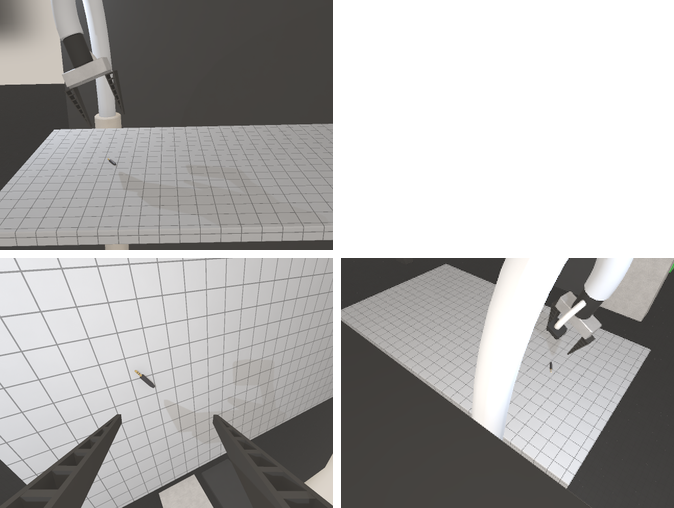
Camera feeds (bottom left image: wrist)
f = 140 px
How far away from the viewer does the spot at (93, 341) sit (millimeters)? 187 mm
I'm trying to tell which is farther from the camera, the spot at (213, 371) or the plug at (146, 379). The spot at (213, 371)
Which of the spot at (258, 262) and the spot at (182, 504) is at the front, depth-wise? The spot at (258, 262)
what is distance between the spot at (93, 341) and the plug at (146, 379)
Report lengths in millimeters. 90 mm
